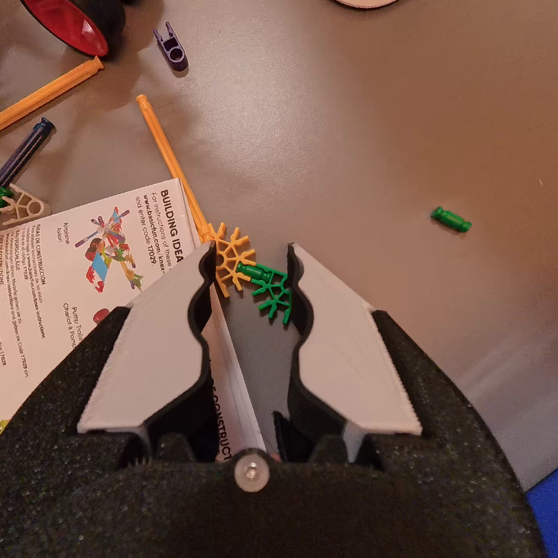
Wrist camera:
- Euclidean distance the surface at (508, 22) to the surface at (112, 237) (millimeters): 232
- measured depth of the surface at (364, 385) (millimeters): 73
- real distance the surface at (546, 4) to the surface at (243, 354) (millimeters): 239
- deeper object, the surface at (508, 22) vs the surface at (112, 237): surface at (508, 22)
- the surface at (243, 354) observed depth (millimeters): 154
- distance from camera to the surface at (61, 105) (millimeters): 157
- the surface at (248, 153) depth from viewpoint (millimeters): 160
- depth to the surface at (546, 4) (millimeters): 169
